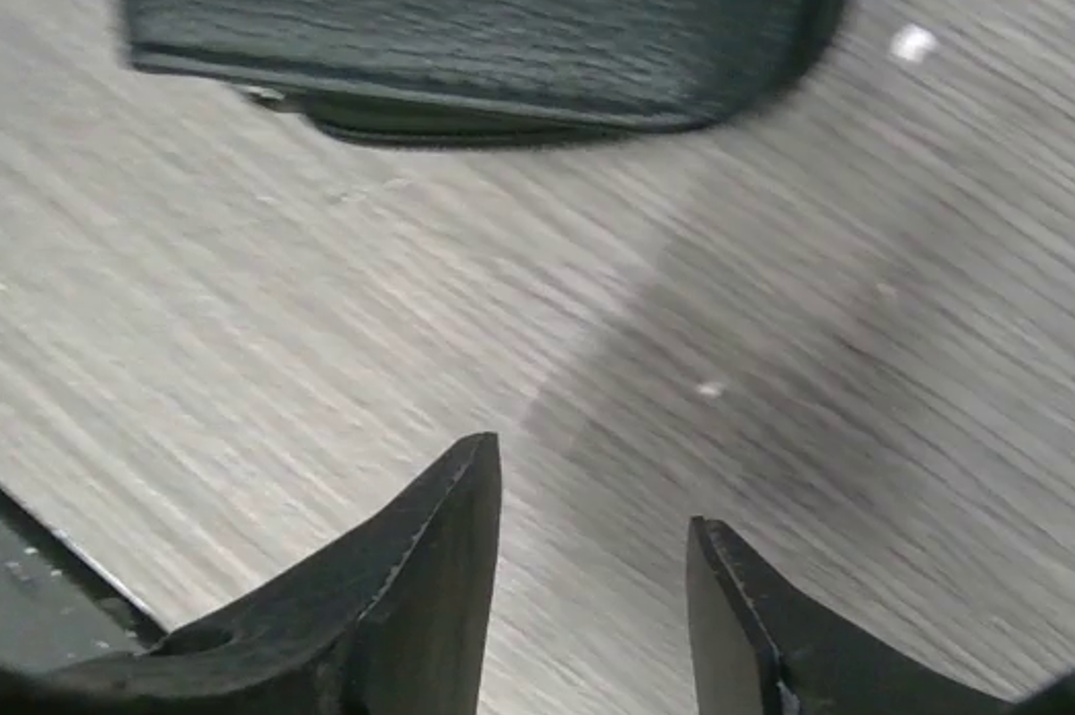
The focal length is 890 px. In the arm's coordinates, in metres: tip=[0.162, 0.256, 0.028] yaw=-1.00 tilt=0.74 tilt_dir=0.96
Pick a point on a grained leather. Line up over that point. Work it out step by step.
Grained leather: pixel (584, 31)
Going straight down, the gripper lands at: (616, 505)
Error right in the picture ≈ 0.003 m
Error up in the picture ≈ 0.077 m
Picture right, in the arm's axes = (cos(yaw), sin(yaw)) = (cos(-1.00), sin(-1.00)) = (0.540, -0.841)
Picture up, in the arm's axes = (-sin(yaw), cos(yaw)) = (0.841, 0.540)
Move = error right · picture right + error up · picture up = 0.003 · (0.540, -0.841) + 0.077 · (0.841, 0.540) = (0.066, 0.039) m
New position = tip + move = (0.162, 0.256) + (0.066, 0.039) = (0.228, 0.295) m
Distance to move = √(0.066² + 0.039²) = 0.077 m
Lined up before moving (within 0.02 m)? 0.077 ≥ 0.02, so no
